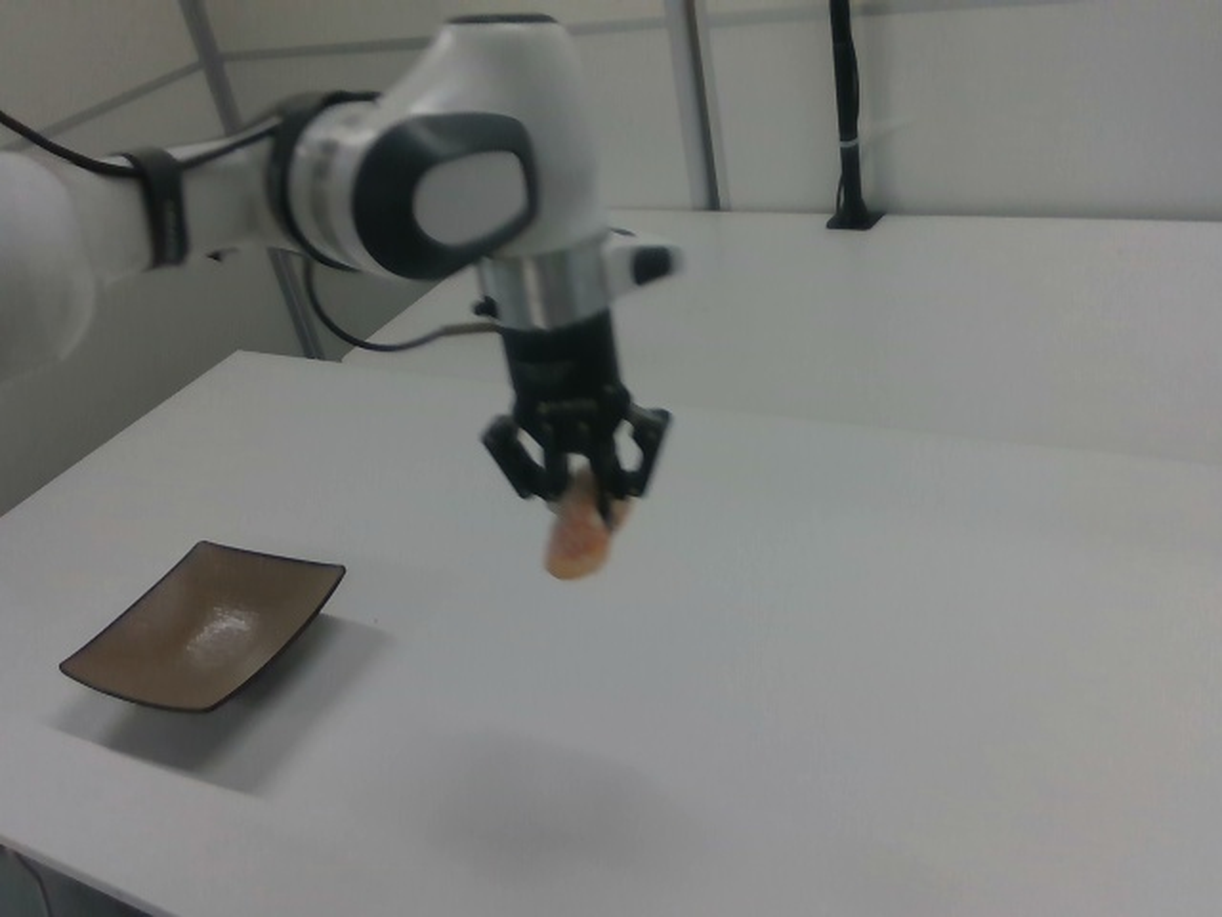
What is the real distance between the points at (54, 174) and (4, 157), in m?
0.021
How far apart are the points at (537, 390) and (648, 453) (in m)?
0.089
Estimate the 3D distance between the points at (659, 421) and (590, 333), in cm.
8.1
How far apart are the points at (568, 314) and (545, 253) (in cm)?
4.2
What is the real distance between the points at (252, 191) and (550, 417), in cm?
23.6
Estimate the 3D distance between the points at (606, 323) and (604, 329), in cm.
0.4
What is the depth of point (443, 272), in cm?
64.9
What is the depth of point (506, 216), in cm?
64.4
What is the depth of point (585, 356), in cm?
73.6
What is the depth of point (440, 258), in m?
0.634
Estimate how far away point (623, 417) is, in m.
0.770
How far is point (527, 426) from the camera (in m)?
0.790
